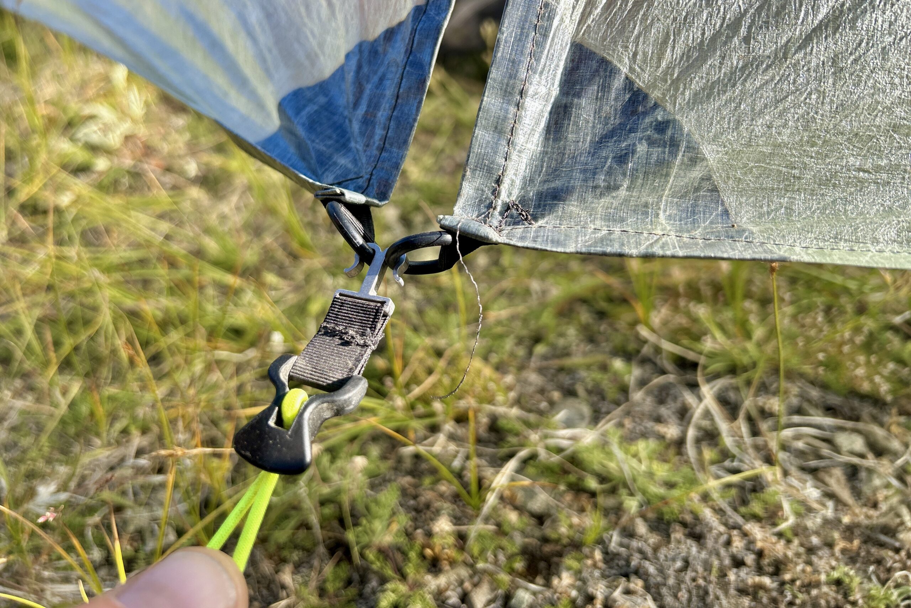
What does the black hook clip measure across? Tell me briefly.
Approximately 2.8 cm.
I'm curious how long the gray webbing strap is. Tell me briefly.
Looks like 2.5 cm.
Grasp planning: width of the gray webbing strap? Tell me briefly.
It's about 1.3 cm across.
